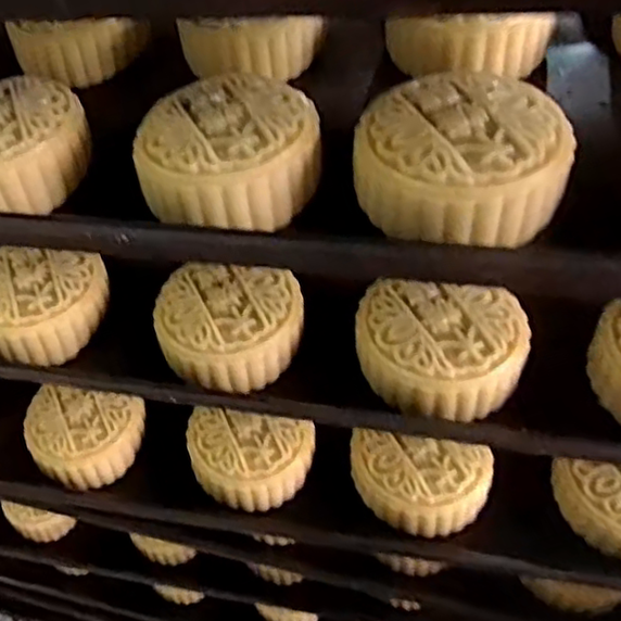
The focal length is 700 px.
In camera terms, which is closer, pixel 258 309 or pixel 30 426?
pixel 258 309

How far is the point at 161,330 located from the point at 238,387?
4.2 cm

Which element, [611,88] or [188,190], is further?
[611,88]

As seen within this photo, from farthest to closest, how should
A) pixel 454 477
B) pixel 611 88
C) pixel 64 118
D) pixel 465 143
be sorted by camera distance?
pixel 454 477
pixel 611 88
pixel 64 118
pixel 465 143

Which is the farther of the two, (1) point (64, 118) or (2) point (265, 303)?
(2) point (265, 303)

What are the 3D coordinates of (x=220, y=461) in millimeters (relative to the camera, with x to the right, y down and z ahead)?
(-47, 76, 366)

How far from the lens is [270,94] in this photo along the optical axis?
0.812 ft

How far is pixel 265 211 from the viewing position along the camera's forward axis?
0.236m

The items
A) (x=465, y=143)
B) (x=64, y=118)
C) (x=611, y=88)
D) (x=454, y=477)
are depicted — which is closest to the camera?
(x=465, y=143)

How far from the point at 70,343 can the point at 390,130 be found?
18.3 cm

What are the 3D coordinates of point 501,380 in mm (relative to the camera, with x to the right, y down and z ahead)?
(72, 26, 291)

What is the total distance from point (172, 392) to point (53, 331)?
70mm

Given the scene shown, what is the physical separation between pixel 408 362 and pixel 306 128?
105mm

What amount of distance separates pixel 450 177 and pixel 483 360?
9.8 cm

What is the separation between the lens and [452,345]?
293mm

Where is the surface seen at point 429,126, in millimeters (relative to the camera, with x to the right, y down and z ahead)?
(38, -60, 228)

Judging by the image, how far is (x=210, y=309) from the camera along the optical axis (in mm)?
309

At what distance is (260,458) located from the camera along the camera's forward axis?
36.8 cm

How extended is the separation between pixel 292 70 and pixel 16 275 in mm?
163

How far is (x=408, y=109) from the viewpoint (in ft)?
0.773

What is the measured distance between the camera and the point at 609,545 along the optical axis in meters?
0.360

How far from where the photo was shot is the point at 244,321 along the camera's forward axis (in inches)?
11.99

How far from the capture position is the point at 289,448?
37.3cm
